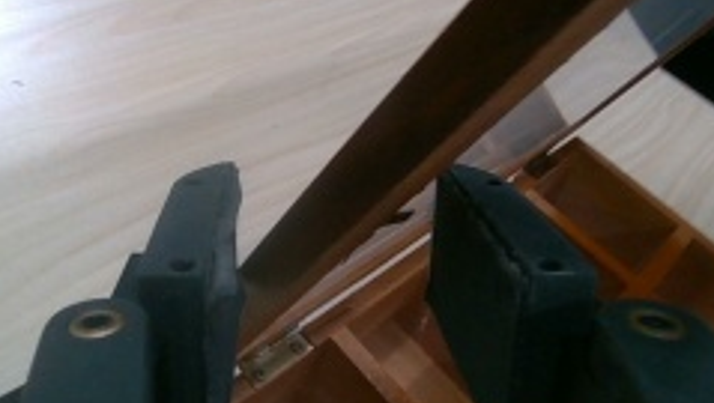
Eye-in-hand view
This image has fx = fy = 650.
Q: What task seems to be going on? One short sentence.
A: The gripper seems to be opening or closing the lid of a wooden box with compartments.
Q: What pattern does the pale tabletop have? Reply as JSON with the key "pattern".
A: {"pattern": "wood grain"}
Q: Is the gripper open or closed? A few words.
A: It is open.
Q: What's the camera depth reading for the brass hinge at (273, 356)? Round it.
A: 20 cm.
Q: How far is the point at (1, 240) from me, looking through this camera? Round it.
A: 24 cm.
